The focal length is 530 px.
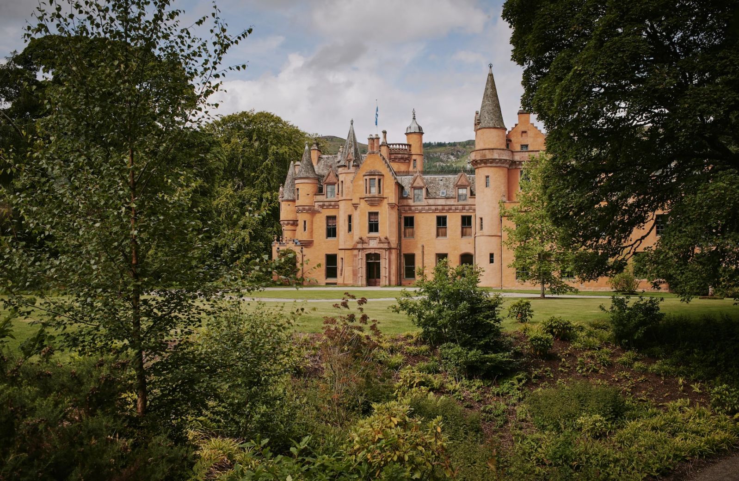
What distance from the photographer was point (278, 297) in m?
23.0

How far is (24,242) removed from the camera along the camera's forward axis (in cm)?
521

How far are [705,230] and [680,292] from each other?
4.67ft

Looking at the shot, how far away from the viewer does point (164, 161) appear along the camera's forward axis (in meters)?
6.05

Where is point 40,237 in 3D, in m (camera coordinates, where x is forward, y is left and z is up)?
(5.23, 3.25, 0.03)

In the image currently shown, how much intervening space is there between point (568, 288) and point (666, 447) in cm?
1691

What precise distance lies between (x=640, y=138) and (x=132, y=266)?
11.6 meters

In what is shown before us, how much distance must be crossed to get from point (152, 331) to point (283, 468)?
6.50 feet

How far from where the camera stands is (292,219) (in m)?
44.1

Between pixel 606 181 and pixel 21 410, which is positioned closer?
pixel 21 410

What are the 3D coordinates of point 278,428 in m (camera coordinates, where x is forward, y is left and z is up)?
(7.27, 1.25, -2.58)

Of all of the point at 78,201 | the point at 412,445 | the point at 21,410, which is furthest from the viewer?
the point at 412,445

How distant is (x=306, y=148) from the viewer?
42.3m

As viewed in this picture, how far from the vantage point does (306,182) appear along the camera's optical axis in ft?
140

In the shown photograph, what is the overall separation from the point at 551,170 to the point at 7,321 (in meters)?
12.9

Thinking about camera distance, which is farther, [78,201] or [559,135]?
[559,135]

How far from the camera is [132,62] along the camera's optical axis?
5.67 meters

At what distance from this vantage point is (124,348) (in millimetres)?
5598

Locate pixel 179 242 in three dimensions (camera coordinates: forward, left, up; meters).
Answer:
(5.47, 1.97, -0.02)

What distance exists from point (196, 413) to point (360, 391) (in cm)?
435

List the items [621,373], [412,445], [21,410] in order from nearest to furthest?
[21,410], [412,445], [621,373]

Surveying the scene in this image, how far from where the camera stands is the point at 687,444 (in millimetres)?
9203

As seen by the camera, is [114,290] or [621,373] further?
[621,373]
